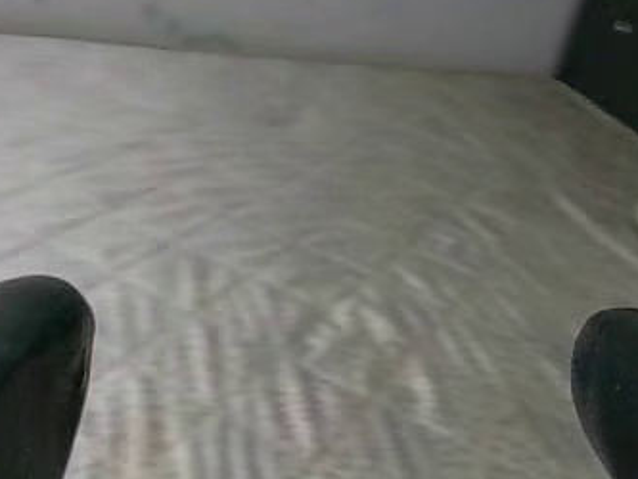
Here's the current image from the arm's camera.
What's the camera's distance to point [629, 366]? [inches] The depth is 3.6 in.
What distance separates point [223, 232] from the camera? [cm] I'd estimate 88.0 cm.
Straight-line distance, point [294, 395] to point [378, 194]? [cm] Best guess: 43.7 cm.
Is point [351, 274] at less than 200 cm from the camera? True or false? True
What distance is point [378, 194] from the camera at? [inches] 41.1 in or so.
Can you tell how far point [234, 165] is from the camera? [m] 1.034 m or so.
